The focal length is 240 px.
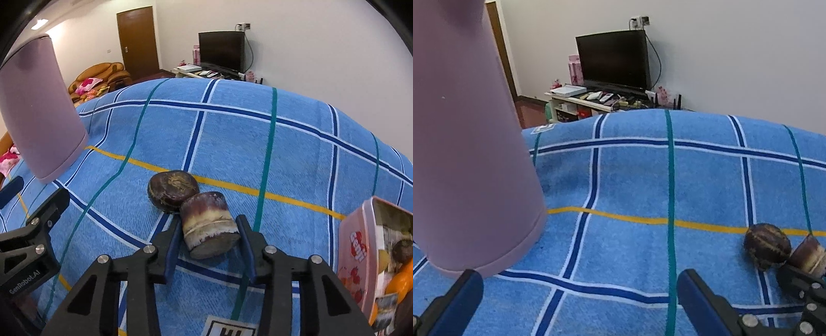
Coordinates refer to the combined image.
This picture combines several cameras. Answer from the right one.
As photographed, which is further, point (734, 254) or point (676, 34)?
point (676, 34)

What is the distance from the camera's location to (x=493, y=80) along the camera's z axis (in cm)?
13.5

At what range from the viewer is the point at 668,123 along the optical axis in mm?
248

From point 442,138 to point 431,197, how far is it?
0.135 feet

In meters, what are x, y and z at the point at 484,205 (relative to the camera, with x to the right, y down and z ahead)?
(-0.092, 0.024, 0.140)

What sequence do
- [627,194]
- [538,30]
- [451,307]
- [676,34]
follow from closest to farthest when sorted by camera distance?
[451,307], [627,194], [676,34], [538,30]

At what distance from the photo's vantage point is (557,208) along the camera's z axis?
0.221 m

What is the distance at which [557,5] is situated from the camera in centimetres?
206.7

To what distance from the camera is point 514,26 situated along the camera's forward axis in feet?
9.862

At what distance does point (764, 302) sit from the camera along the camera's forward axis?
12.7cm

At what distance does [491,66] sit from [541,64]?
3216mm

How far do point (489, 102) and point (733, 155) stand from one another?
0.727ft

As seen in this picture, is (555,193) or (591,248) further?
(555,193)

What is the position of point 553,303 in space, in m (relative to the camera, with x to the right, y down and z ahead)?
(-0.042, 0.089, 0.131)

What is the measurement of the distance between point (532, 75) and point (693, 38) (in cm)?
270.4

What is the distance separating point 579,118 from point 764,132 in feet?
6.251

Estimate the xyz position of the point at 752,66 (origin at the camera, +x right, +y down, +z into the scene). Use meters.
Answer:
(0.763, -0.589, 1.078)

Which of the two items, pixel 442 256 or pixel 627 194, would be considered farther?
pixel 627 194

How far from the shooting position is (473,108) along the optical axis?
0.121 metres

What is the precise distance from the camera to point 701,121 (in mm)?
246

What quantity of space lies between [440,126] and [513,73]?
444.7 centimetres

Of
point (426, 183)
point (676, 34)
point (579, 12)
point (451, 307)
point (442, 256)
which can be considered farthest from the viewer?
point (579, 12)

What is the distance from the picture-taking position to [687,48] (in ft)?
4.403
